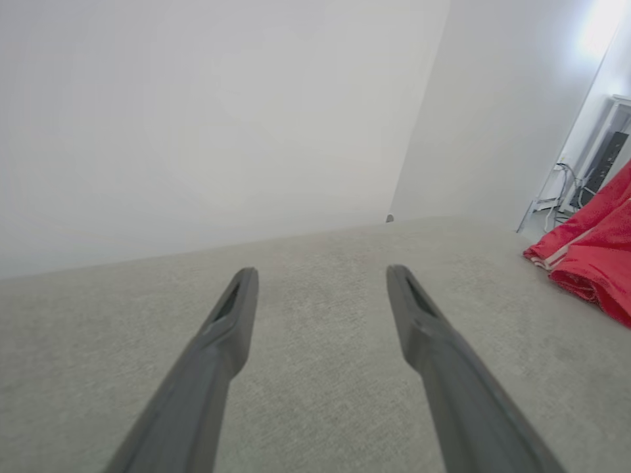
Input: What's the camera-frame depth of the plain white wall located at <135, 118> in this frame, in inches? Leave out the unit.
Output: 14.7
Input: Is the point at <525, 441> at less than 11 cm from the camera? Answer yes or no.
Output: yes
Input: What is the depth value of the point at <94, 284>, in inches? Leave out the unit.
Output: 10.4
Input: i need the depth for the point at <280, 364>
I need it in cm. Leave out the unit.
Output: 21.3
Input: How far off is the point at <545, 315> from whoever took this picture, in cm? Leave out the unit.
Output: 31.6
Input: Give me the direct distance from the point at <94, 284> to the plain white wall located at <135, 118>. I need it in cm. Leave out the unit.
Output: 21.0
